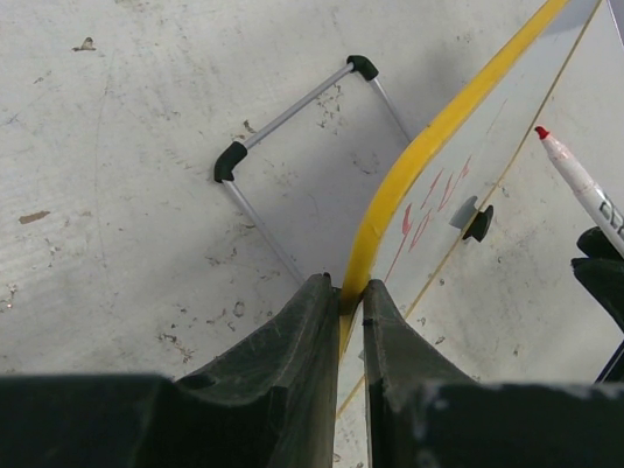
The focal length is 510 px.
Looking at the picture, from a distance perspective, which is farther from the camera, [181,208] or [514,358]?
[514,358]

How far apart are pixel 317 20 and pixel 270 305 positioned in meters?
0.203

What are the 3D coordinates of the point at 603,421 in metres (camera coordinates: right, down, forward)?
(0.019, 0.012, 0.030)

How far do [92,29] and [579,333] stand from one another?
0.491 m

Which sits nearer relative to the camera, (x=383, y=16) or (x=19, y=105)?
(x=19, y=105)

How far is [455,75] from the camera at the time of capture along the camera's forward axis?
0.433m

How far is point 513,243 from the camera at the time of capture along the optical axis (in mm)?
449

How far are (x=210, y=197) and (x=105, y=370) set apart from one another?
105 mm

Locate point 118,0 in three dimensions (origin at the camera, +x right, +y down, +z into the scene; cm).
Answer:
(-10.4, -12.7, 28.4)

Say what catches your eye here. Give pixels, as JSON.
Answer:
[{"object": "wire stand", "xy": [282, 119]}]

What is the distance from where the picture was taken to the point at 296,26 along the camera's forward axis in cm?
34.8

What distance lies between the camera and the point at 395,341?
92 mm

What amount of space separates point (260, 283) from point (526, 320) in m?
0.269

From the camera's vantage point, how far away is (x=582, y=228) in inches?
20.47

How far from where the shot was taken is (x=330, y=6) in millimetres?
367

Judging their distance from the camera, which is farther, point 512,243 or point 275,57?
point 512,243

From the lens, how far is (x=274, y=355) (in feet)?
0.289

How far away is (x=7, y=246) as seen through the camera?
9.57 inches
